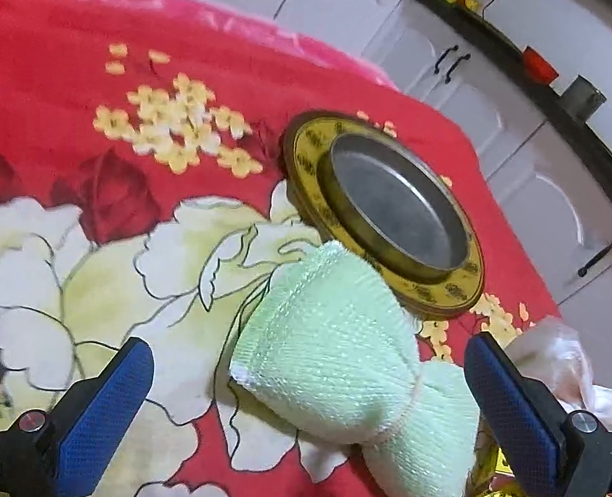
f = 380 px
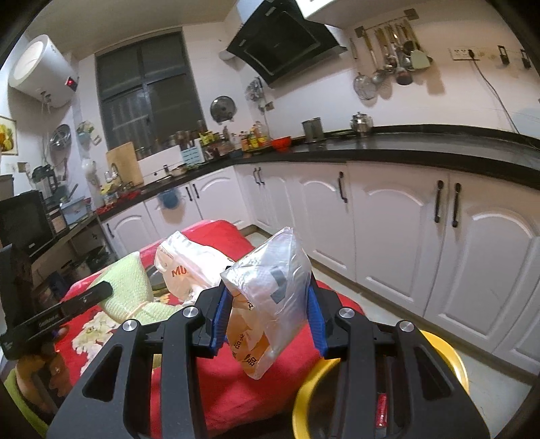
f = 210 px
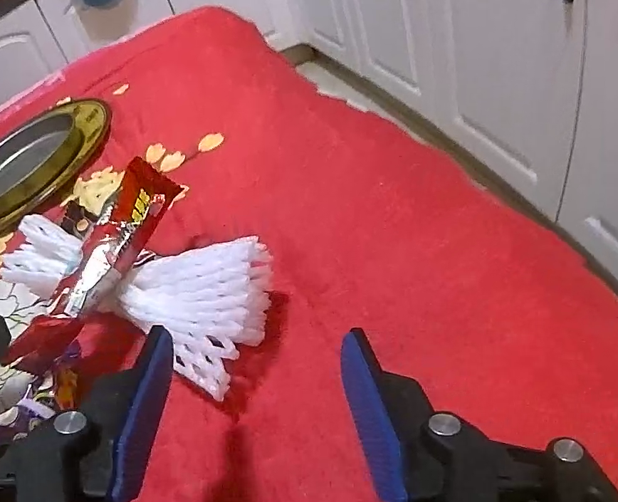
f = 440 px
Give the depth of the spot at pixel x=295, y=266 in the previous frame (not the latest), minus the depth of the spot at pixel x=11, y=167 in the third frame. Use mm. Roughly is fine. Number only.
-240
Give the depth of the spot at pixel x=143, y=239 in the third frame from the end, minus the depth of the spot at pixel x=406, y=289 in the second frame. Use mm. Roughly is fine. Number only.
-488
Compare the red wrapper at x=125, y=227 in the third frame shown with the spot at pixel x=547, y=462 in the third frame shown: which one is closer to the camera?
spot at pixel x=547, y=462 in the third frame shown
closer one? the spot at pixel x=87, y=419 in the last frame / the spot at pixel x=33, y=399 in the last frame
spot at pixel x=87, y=419 in the last frame
